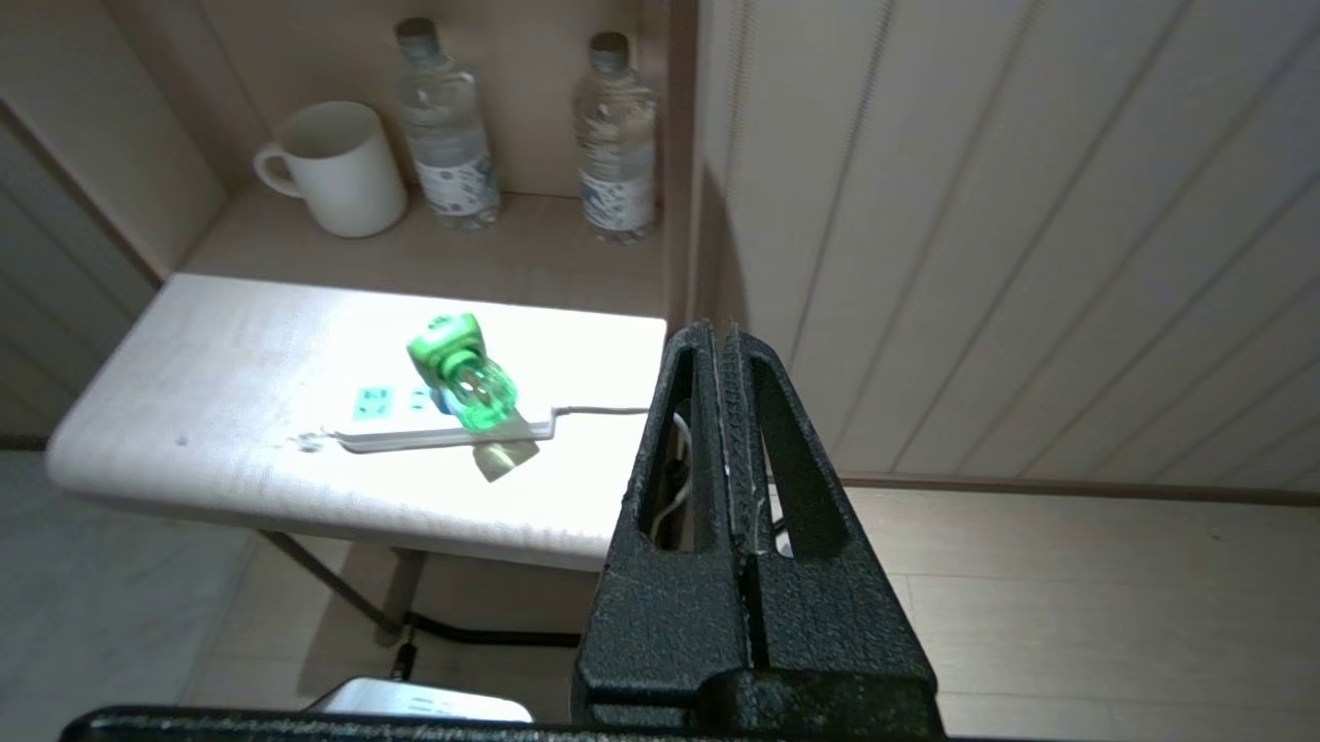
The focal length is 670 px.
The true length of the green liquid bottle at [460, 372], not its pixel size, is 8.5 cm.
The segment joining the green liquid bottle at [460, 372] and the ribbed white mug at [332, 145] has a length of 34.6 cm.
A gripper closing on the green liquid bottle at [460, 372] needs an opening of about 4.3 cm.
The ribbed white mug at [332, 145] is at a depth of 65.6 cm.
